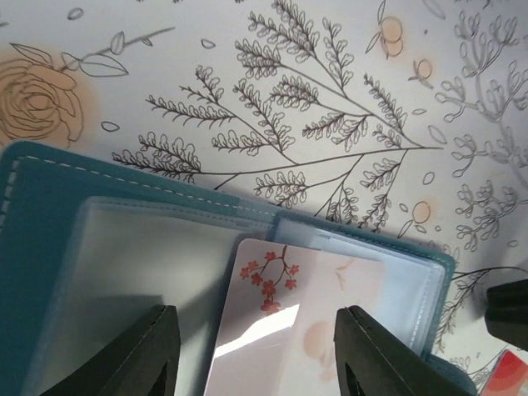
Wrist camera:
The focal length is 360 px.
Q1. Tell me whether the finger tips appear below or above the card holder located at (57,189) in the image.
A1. below

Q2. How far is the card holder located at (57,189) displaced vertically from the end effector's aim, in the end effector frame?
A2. up: 32 millimeters

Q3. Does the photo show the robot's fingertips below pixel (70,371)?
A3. no

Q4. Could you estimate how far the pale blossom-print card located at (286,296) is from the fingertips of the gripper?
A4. 24 millimeters

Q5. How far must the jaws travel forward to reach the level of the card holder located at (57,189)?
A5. 15 millimeters

